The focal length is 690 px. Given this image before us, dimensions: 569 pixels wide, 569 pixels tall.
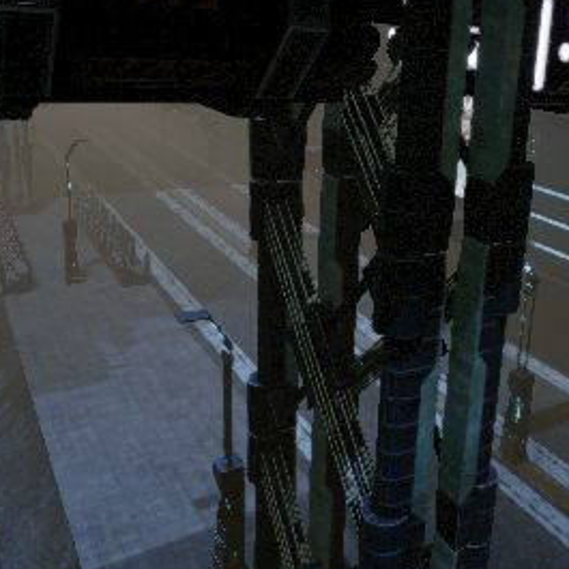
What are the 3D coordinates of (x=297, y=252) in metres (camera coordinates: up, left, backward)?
(0.36, -0.19, -7.30)

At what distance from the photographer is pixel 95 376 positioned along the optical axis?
73.8 feet

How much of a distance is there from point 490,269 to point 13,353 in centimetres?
2163

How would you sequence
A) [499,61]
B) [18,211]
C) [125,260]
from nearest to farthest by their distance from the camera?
1. [499,61]
2. [125,260]
3. [18,211]

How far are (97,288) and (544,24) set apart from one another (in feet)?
84.1

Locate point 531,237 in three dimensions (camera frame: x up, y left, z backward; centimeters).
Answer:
(160, -840, -2210)

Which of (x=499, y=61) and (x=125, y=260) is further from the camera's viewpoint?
(x=125, y=260)

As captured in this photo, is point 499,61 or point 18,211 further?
point 18,211

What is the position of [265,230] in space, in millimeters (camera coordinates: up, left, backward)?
(593, 145, -7437)

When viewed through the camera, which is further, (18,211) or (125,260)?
(18,211)

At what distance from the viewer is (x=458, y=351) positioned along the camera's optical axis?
19.5ft

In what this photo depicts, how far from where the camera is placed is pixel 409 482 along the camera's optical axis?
5.90 metres

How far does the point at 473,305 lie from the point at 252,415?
3515 mm

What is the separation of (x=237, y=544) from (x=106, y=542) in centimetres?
311

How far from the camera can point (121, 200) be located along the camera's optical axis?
41560mm

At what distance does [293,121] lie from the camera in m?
7.15

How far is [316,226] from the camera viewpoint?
123 feet

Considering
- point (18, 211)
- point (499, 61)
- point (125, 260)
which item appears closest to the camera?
point (499, 61)

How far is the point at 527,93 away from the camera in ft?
16.5

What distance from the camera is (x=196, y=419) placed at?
66.0 feet

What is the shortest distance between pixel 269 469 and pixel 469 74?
4986 millimetres

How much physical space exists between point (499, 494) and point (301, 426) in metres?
5.71

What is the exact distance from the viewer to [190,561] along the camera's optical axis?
50.0 ft
